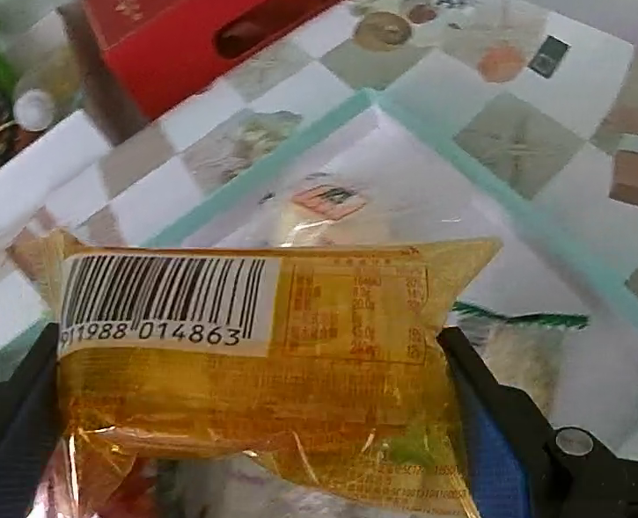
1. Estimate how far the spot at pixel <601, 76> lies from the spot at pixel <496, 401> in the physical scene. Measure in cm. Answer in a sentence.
In the real scene, the spot at pixel <496, 401> and the spot at pixel <601, 76> are separated by 24.1 cm, point to point.
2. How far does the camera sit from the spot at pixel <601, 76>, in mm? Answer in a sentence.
The depth of the spot at pixel <601, 76> is 257 mm.
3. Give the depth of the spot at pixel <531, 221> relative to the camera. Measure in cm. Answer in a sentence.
Relative to the camera, the spot at pixel <531, 221> sits at a depth of 23.2 cm.
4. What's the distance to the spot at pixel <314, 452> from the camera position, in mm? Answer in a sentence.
The spot at pixel <314, 452> has a depth from the camera of 98 mm.
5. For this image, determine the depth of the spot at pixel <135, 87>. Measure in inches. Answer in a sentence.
Seen from the camera, the spot at pixel <135, 87> lies at a depth of 17.8 in.
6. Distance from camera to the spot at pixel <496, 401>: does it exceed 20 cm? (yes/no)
No.
